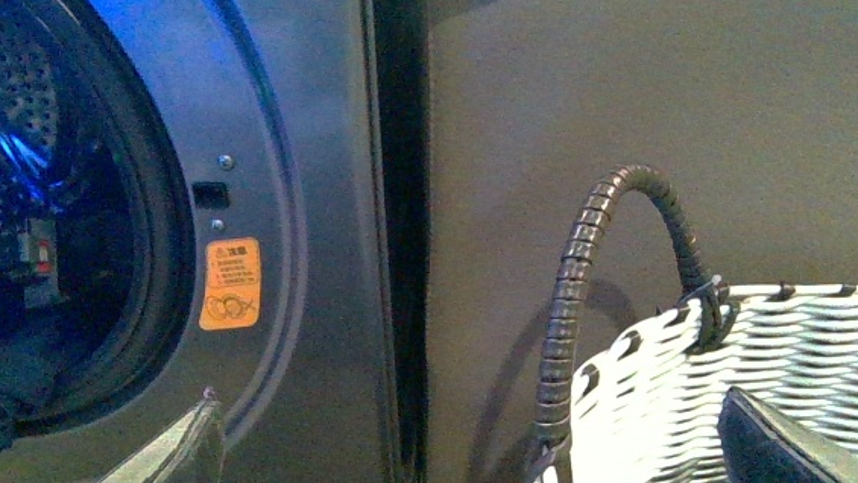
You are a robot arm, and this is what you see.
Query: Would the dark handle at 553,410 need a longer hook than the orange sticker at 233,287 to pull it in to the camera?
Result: no
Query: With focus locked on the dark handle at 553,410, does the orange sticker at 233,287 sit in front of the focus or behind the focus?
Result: behind the focus
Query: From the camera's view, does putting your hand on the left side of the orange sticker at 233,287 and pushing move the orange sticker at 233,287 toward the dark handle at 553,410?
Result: yes
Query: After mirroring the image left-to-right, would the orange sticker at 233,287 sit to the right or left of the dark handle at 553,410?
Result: right
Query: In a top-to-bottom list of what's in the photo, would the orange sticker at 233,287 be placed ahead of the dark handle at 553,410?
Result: yes
